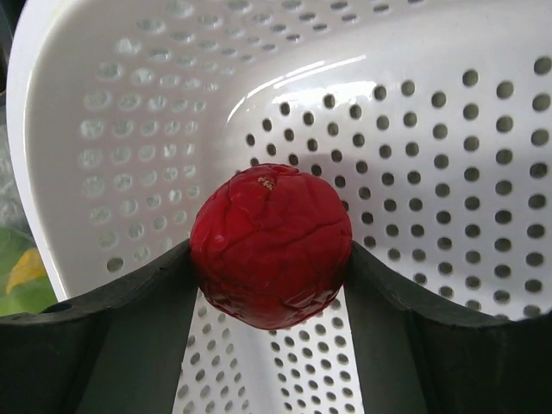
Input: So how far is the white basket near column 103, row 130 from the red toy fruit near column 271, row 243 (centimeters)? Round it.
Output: Approximately 8 centimeters
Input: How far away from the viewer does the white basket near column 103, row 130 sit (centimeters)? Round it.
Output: Approximately 13 centimeters
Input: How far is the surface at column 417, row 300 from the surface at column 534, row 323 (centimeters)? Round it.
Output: Approximately 4 centimeters
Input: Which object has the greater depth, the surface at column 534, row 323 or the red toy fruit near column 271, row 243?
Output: The red toy fruit near column 271, row 243
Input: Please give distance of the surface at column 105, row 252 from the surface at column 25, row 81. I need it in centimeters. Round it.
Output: Approximately 7 centimeters
